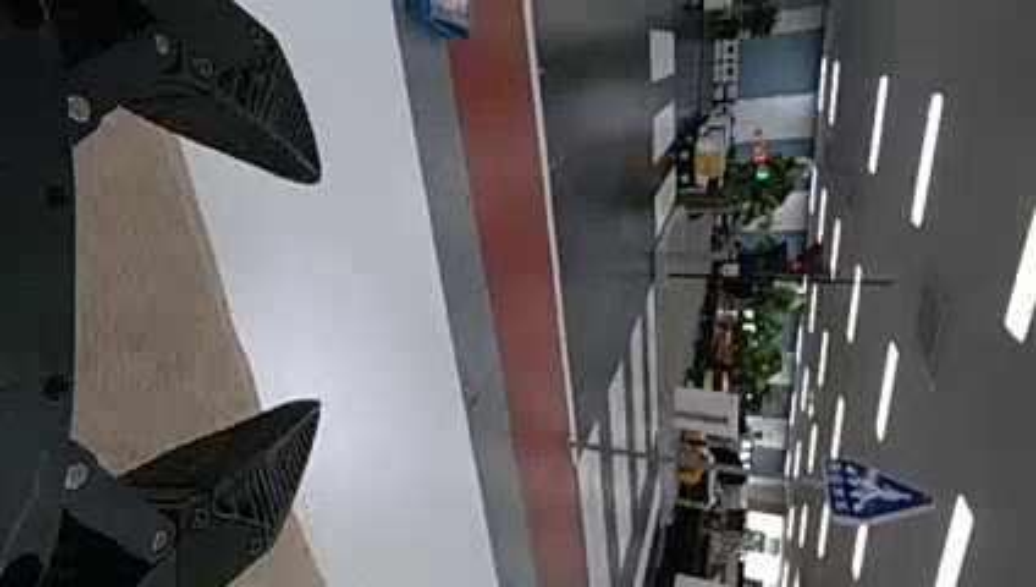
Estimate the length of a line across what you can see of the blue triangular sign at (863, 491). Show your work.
Physical size ≈ 47.0 cm
Edge pixels: (827, 491), (919, 491)
Apparent size = 919 − 827 = 92 px
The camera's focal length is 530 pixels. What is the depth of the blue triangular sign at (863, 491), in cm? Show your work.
Distance from the camera = focal length × physical size / apparent size = 530 × 47.0 / 92 = 270.8 cm
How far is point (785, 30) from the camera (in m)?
12.90
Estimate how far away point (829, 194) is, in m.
10.62
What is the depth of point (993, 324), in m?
3.67
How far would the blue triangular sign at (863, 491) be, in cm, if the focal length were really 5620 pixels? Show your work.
Distance from the camera = focal length × physical size / apparent size = 5620 × 47.0 / 92 = 2871.1 cm
